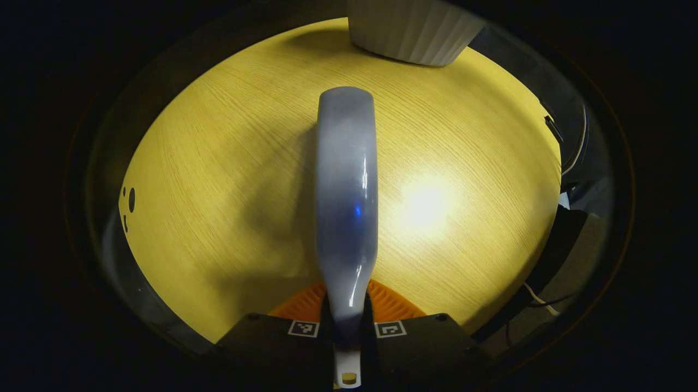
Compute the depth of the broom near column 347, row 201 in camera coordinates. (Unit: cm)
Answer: 9.2 cm
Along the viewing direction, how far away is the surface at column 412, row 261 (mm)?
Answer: 153 mm
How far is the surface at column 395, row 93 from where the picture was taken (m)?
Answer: 0.157 m
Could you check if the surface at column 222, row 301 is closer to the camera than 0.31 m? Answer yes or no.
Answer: Yes
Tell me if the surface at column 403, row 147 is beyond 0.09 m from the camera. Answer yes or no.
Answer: Yes
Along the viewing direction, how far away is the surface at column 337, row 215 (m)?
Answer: 0.091 m
